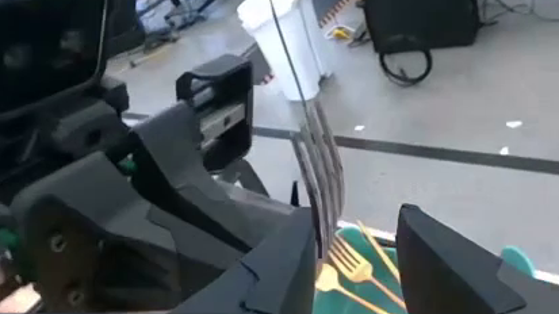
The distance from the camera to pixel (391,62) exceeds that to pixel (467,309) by 2.326 meters.
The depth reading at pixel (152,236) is 0.136 meters.
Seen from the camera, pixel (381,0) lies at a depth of 2.233 meters.
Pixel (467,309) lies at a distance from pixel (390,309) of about 0.416 meters.
